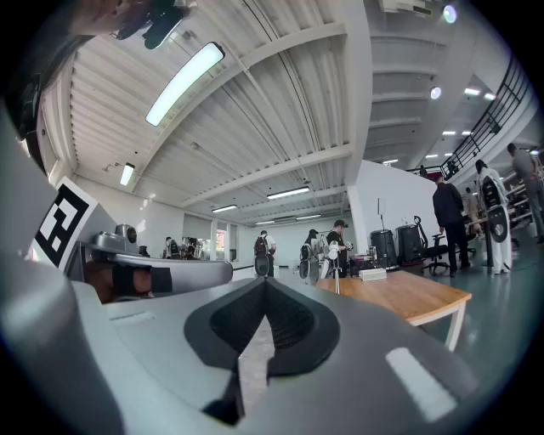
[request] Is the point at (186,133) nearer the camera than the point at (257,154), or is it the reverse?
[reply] The point at (186,133).
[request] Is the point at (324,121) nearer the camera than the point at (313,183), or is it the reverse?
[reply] The point at (324,121).
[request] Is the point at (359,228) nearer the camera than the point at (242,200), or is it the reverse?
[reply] The point at (359,228).
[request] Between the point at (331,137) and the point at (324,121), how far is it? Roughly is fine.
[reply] 41cm.
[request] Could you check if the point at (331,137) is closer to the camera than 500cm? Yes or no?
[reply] Yes.
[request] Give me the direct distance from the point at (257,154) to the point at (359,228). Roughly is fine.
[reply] 309cm.
